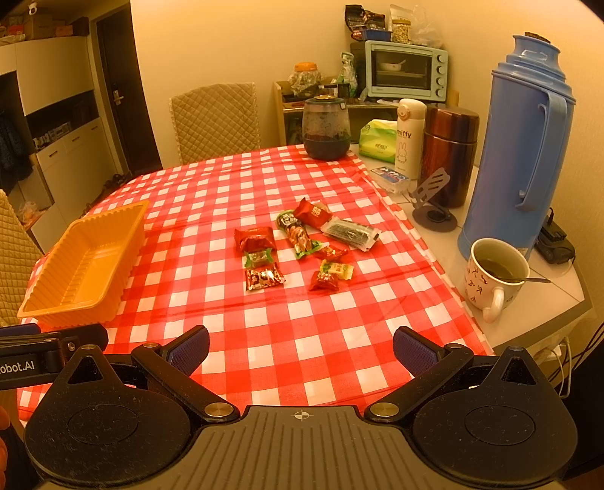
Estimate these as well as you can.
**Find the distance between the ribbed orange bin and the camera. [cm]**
40.5 centimeters

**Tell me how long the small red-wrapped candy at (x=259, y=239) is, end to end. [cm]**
6.0 centimeters

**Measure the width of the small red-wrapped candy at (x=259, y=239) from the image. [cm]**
3.7 centimeters

